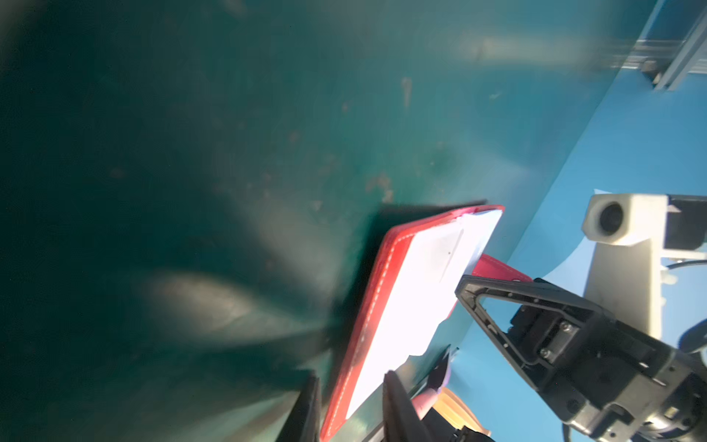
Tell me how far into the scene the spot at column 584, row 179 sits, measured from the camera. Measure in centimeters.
51.2 centimeters.
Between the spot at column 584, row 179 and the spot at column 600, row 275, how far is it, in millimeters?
489 millimeters.
